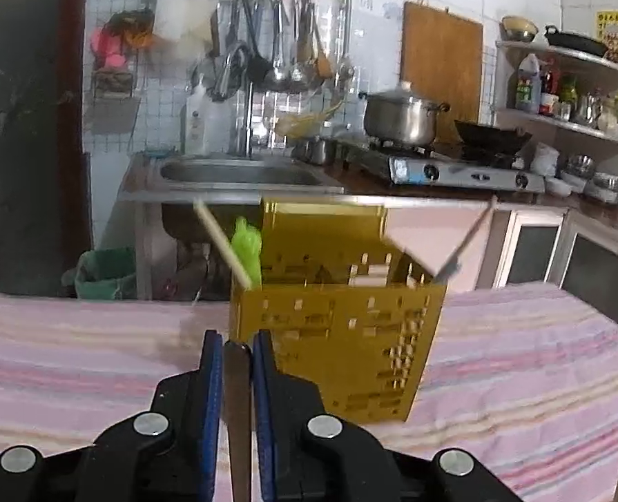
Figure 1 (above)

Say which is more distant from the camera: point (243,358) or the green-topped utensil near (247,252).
It's the green-topped utensil near (247,252).
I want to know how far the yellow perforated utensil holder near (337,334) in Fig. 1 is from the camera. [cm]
The depth is 29.3 centimeters.
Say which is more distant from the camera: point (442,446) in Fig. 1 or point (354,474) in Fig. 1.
It's point (442,446) in Fig. 1.
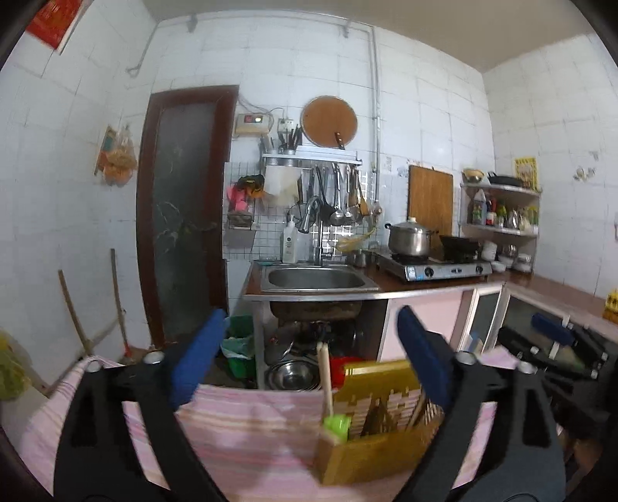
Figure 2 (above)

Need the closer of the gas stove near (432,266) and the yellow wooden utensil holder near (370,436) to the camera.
The yellow wooden utensil holder is nearer the lens.
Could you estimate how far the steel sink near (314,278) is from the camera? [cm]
It's 117.1 centimeters away.
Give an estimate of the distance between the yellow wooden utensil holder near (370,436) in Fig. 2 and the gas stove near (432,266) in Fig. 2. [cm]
Estimated: 109.6 centimeters.
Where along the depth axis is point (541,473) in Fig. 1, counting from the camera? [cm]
Roughly 28.0 centimeters.
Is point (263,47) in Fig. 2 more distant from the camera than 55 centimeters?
yes
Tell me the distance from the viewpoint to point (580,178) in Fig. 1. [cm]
It's about 174.7 centimeters away.
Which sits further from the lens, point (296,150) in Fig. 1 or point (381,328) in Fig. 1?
Point (296,150) in Fig. 1 is farther.
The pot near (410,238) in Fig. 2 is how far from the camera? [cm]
116.6 centimeters.
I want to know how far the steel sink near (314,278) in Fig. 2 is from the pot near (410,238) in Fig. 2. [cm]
Best guess: 53.5 centimeters.
